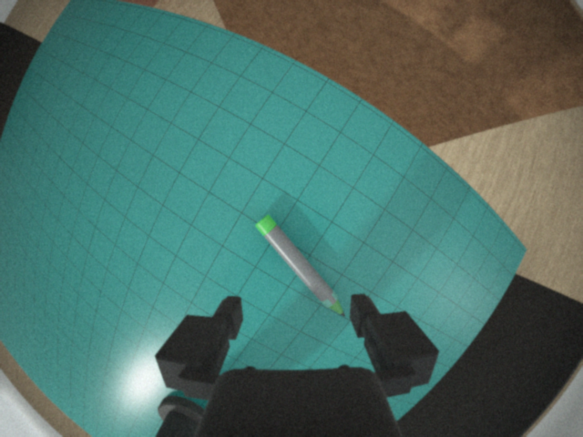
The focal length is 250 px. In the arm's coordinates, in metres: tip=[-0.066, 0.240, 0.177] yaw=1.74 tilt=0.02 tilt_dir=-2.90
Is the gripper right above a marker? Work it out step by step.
Marker: at (299, 263)
Spot straight below the gripper: (295, 267)
Error right in the image: about 0.003 m
Error up in the image: about 0.005 m
Image right, in the arm's axes = (cos(yaw), sin(yaw)) = (cos(1.74), sin(1.74)) = (-0.168, 0.986)
Image up, in the arm's axes = (-sin(yaw), cos(yaw)) = (-0.986, -0.168)
Move = error right * image right + error up * image up = 0.003 * (-0.168, 0.986) + 0.005 * (-0.986, -0.168) = (-0.005, 0.002) m
Target = tip + move = (-0.066, 0.240) + (-0.005, 0.002) = (-0.071, 0.242) m
Length of the move = sqrt((-0.005)^2 + 0.002^2) = 0.005 m
Lined up (within 0.02 m)? 0.005 < 0.02, so yes
